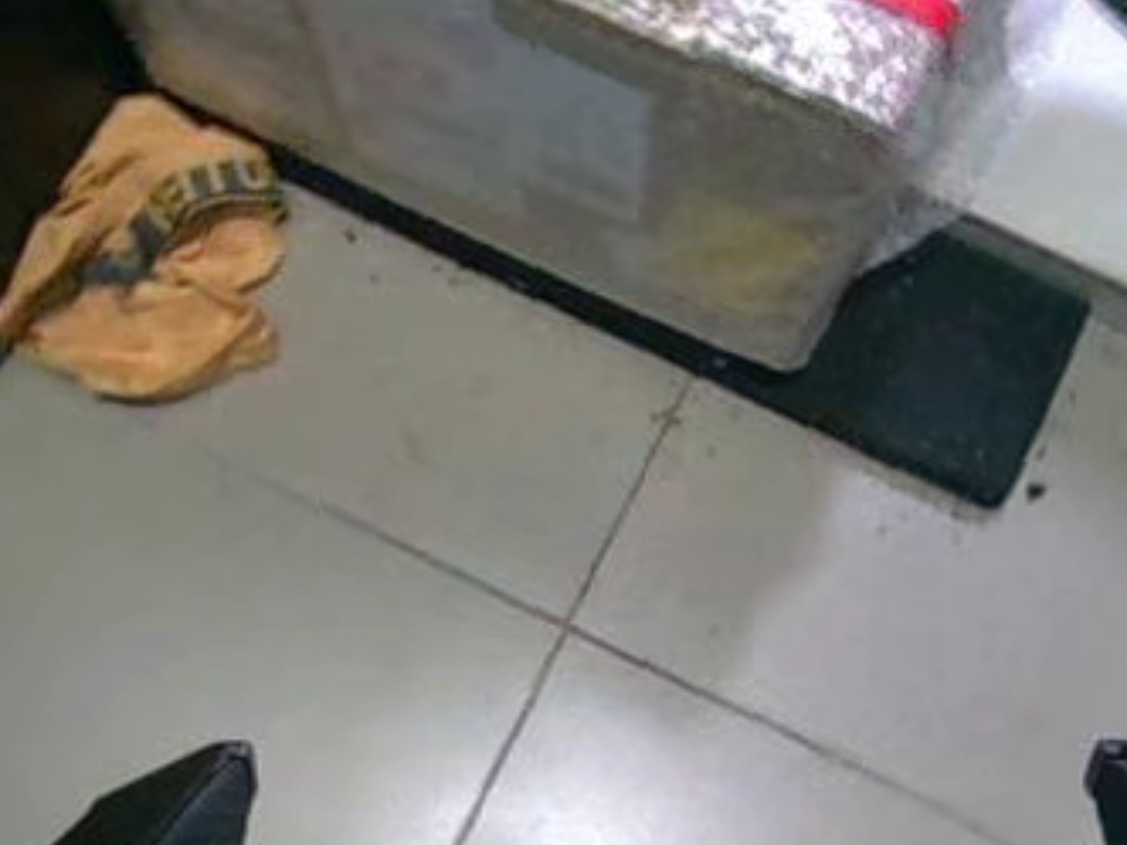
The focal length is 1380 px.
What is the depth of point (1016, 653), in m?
0.719
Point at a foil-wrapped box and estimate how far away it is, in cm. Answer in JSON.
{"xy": [592, 49], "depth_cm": 51.1}
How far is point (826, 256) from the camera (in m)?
0.573
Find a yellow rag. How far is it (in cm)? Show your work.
Pixel: (134, 283)
Opposite edges: (116, 395), (129, 100)
Span in the image = sqrt((129 - 116)**2 + (395 - 100)**2) = 295 px
Real span ~ 15.6 cm
Distance = focal length * real span / span in the image = 1380 * 15.6 / 295 = 73.0 cm
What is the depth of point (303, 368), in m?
0.739
